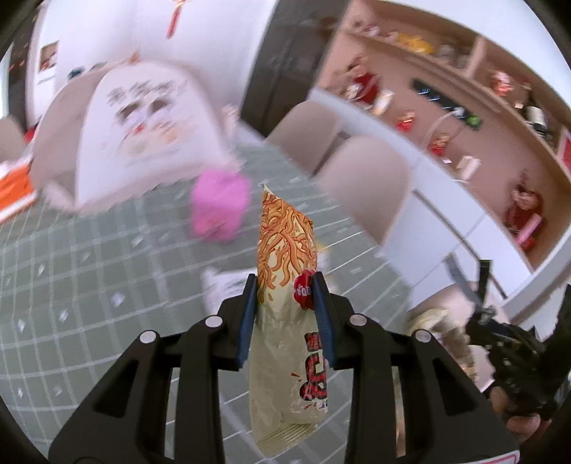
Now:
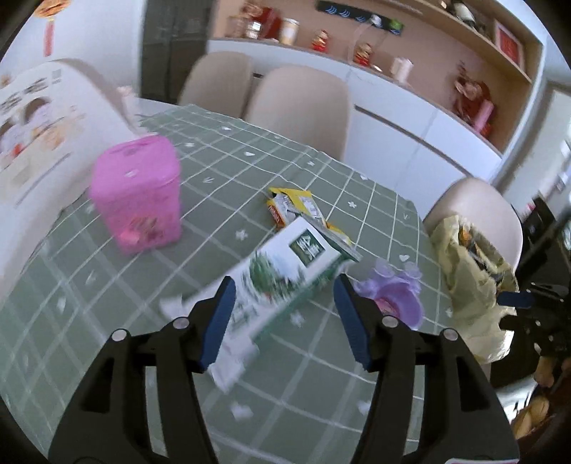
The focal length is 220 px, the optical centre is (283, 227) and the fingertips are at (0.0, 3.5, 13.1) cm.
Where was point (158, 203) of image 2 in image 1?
[229, 218]
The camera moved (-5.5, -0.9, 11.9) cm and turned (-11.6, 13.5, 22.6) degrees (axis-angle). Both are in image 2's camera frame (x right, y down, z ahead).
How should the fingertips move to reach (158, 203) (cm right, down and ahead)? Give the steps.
Match in image 1: (229, 218)
Lens distortion: too large to triangulate
Estimated depth ≈ 16.0 cm
Right of the camera ≈ -10.3 cm
Down from the camera ≈ -2.0 cm
From the fingertips = (right, down, depth) - fingertips = (-10.3, -2.0, 16.0) - (0.0, 3.5, 13.1) = (-10.3, -5.5, 2.9) cm
Would the fingertips close on that exact spot? no
